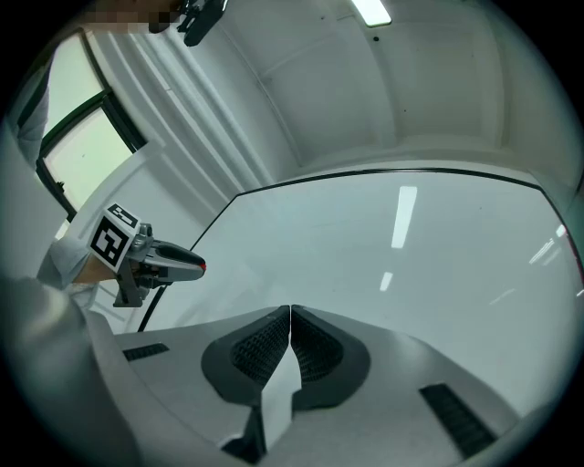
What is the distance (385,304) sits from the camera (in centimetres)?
14.2

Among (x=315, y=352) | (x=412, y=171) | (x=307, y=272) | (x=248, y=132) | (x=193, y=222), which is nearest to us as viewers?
(x=315, y=352)

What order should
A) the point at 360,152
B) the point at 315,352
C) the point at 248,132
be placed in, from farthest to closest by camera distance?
the point at 360,152 → the point at 248,132 → the point at 315,352

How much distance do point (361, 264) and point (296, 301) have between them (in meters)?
0.11

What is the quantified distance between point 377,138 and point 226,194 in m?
1.92

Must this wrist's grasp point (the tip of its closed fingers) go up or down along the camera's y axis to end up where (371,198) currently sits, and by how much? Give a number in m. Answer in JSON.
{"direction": "up", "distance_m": 0.134}

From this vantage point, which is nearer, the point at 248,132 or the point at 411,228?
the point at 411,228

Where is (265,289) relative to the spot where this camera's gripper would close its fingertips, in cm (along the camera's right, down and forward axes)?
(-4.0, 4.3, 13.1)

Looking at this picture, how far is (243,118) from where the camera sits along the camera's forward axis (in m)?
1.13

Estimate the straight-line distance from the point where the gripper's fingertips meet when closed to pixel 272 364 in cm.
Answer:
4.9

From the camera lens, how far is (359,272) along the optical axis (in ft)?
0.61

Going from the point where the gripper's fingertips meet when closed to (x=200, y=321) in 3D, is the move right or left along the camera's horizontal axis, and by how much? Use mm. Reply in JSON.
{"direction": "left", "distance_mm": 199}

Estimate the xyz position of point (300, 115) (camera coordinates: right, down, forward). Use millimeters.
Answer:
(130, -1652, 1524)

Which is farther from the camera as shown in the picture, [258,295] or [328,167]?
[328,167]

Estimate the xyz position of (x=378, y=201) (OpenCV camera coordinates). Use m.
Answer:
(0.177, -0.072, 0.250)

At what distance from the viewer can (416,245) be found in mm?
163

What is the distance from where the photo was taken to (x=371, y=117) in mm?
1202

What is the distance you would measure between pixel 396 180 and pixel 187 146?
144.5cm

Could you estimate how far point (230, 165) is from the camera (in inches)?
38.26

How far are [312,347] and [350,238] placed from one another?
188 millimetres

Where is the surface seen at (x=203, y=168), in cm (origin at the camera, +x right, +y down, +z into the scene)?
(-78.6, -61.0, 103.9)

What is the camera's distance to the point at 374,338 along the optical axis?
126 millimetres

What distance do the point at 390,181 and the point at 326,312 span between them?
30.9cm

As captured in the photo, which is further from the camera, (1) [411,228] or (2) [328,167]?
(2) [328,167]

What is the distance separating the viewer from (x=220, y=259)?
1.215 feet

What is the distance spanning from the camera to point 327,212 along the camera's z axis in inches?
11.64

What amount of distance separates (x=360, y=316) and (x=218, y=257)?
0.39 m
